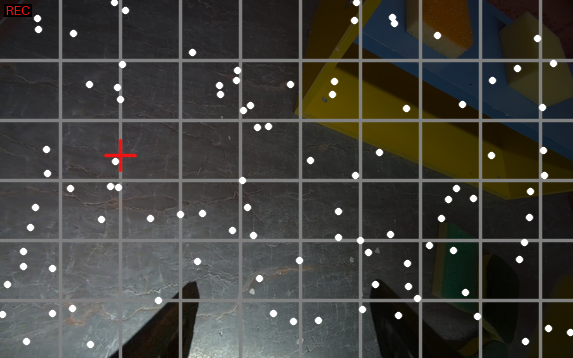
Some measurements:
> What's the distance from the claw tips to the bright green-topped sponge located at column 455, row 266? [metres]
0.364
